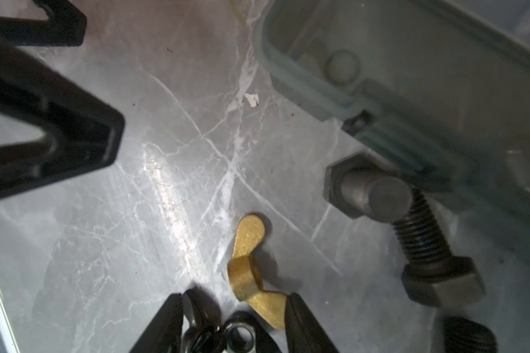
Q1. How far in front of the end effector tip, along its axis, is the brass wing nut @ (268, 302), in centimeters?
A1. ~1.1 cm

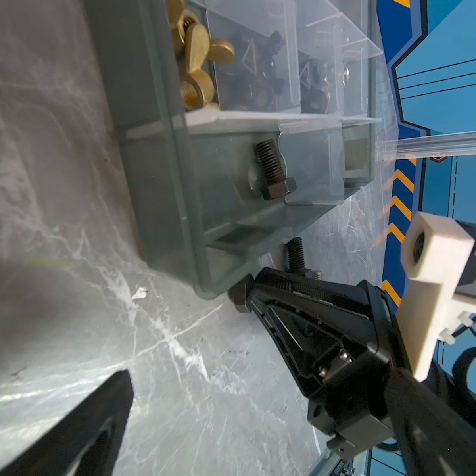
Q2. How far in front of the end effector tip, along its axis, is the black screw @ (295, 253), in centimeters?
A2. ~15.9 cm

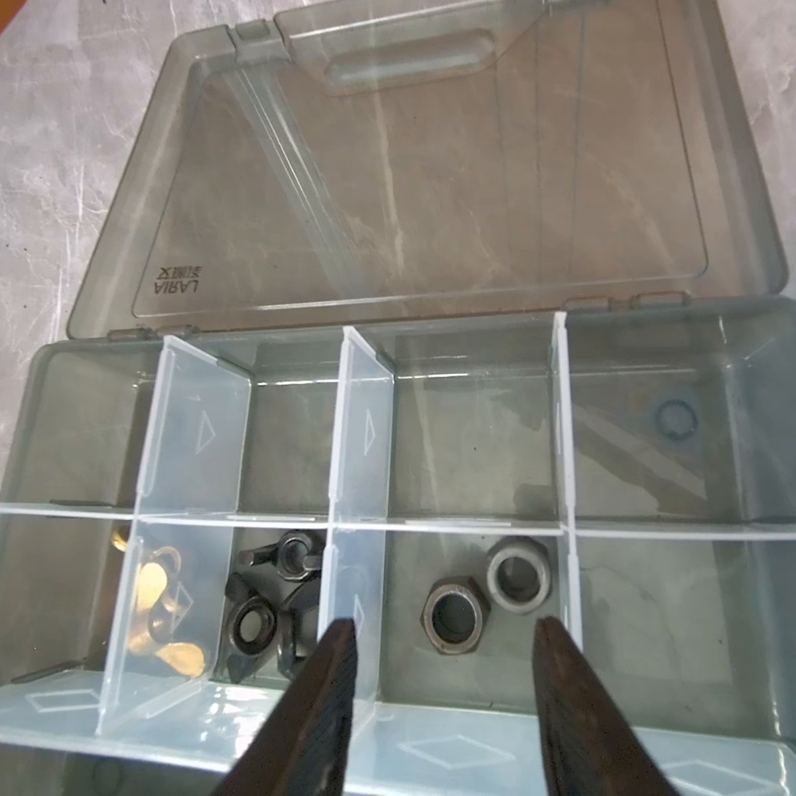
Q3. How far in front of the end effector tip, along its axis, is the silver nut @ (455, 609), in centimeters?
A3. ~5.6 cm

